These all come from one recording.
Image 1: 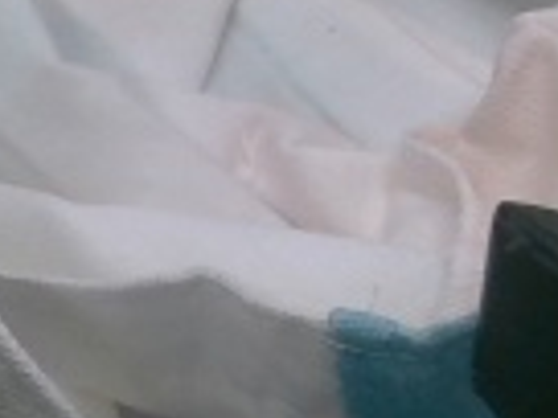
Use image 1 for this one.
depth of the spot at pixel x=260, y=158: 0.20m
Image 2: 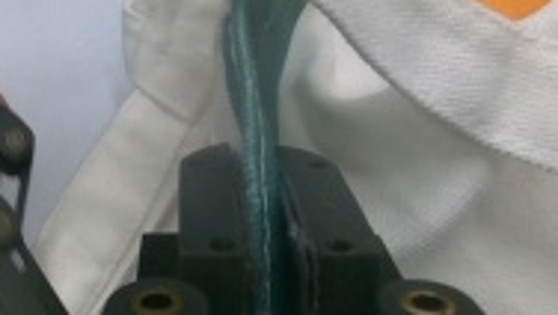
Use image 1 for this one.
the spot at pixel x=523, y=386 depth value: 0.09m
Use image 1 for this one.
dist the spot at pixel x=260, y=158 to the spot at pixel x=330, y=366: 0.09m
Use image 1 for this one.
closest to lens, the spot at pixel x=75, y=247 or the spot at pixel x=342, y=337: the spot at pixel x=342, y=337
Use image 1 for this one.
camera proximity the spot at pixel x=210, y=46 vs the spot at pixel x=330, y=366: the spot at pixel x=330, y=366
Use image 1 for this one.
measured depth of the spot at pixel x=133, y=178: 0.17m
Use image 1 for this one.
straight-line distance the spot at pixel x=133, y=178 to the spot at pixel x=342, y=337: 0.07m
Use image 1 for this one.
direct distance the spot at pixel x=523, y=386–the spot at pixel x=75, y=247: 0.07m
